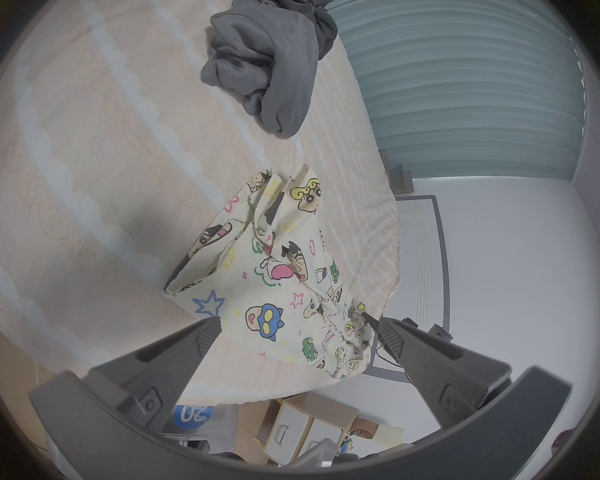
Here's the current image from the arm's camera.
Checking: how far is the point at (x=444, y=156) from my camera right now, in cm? 120.9 cm
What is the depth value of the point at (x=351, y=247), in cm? 44.6 cm
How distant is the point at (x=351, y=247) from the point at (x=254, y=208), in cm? 33.8 cm
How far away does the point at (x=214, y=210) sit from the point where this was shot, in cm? 13.3 cm
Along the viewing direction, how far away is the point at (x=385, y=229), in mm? 821 mm
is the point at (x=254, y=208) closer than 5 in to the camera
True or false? False
